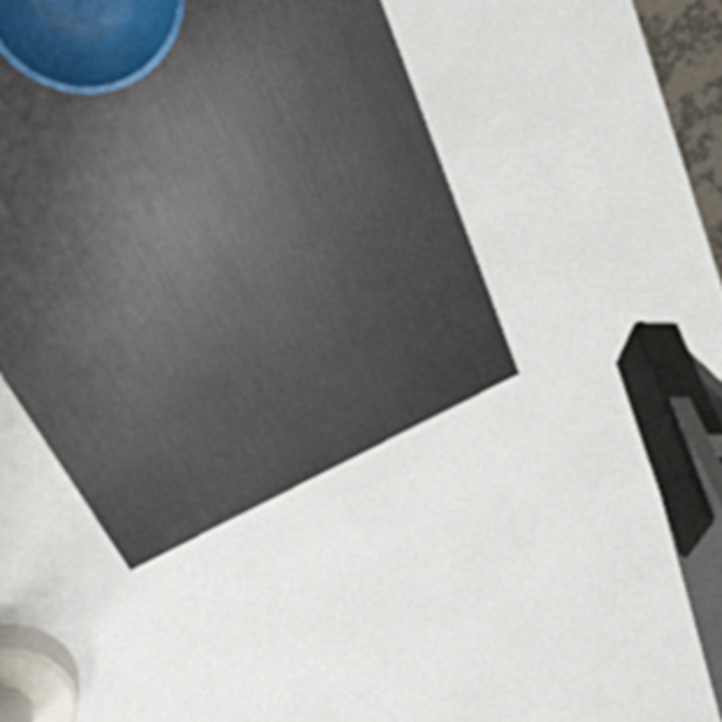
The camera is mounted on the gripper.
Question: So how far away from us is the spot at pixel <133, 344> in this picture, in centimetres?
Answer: I'd say 43.4cm.

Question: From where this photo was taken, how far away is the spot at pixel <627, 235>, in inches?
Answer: Estimated at 19.4in.

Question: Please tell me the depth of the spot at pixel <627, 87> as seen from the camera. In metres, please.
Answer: Approximately 0.454m.

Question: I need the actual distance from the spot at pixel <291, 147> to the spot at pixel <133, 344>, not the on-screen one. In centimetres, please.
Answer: ~13.4cm

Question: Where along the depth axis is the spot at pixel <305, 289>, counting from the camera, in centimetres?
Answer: I'd estimate 44.8cm.

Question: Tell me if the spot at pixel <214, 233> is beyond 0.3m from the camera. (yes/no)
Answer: Yes.

